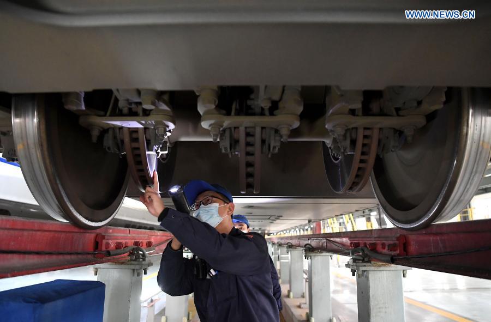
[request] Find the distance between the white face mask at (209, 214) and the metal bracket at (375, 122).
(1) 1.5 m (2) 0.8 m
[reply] 2
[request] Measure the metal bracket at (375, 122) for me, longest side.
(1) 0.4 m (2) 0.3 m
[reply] 1
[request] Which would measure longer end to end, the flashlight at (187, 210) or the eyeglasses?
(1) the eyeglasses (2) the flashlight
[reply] 2
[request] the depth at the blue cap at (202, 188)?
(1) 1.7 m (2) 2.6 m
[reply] 1
